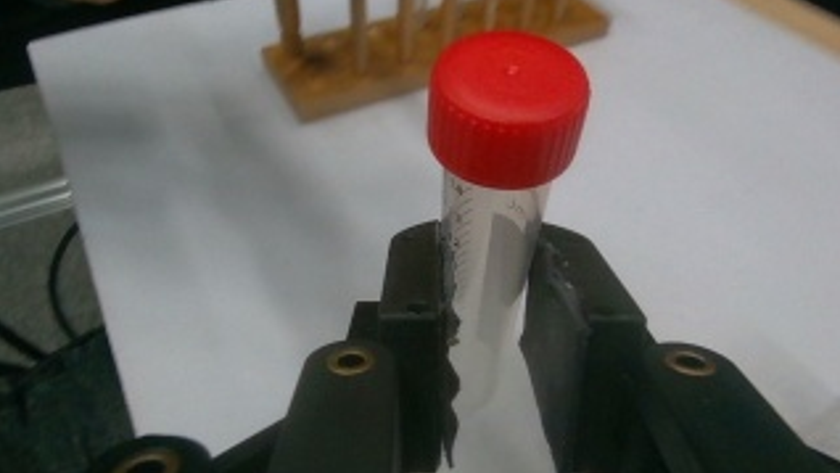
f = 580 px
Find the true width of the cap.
0.015 m
